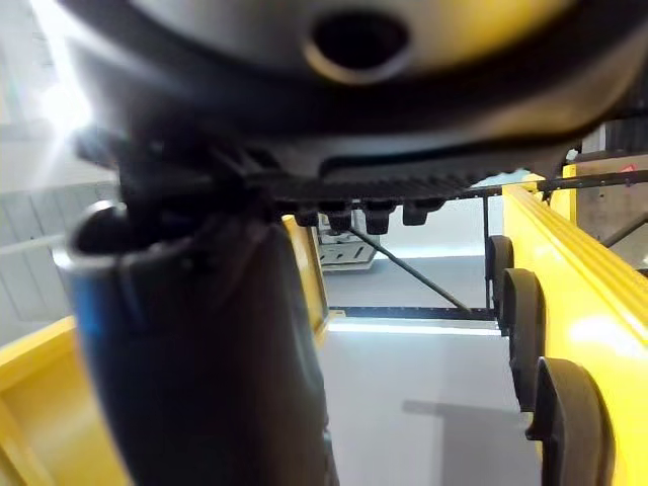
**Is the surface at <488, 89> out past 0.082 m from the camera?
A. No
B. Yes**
A. No

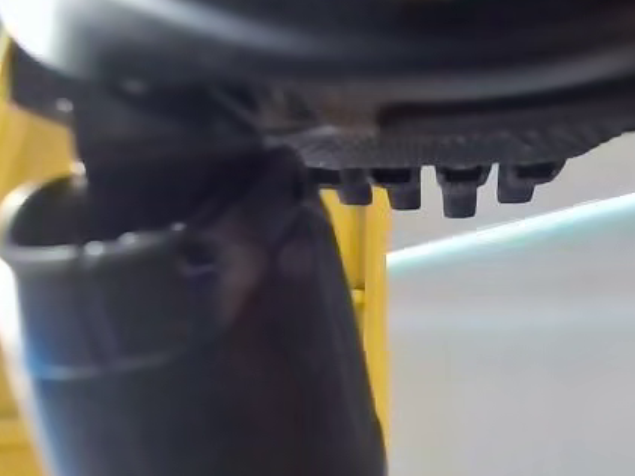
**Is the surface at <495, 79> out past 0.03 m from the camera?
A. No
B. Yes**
B. Yes

